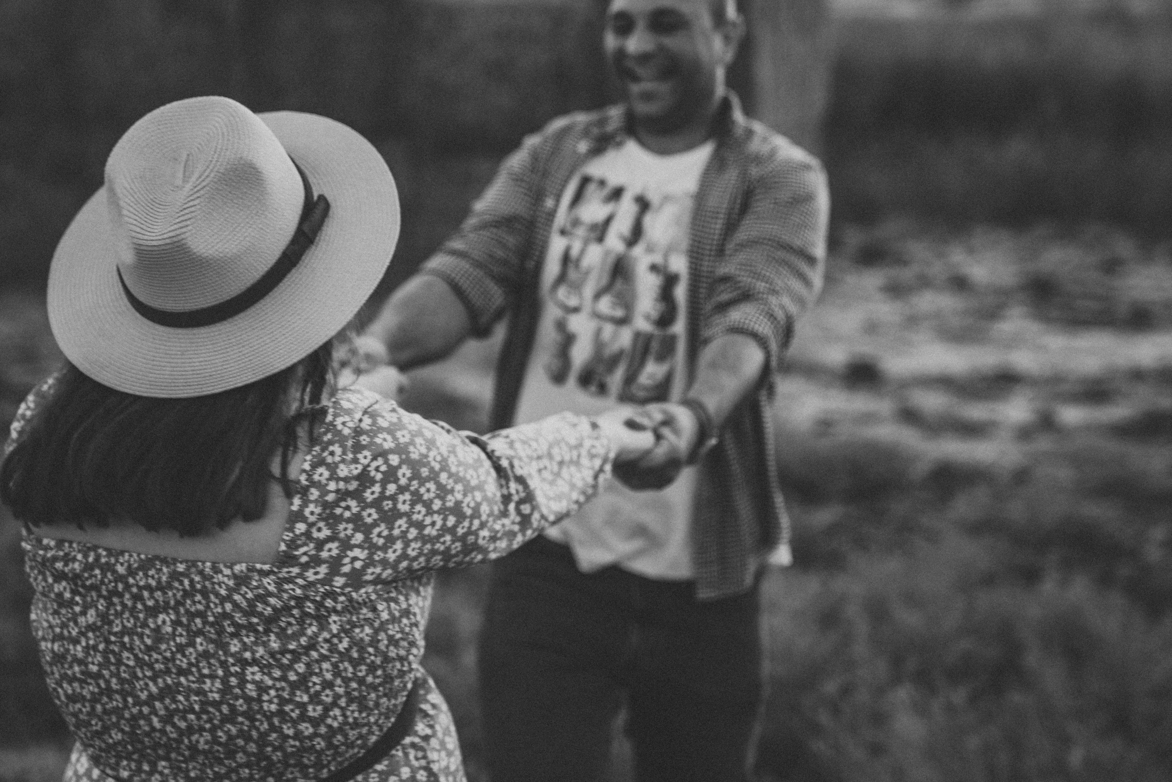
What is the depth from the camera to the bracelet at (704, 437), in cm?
232.0
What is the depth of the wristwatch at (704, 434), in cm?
232.0
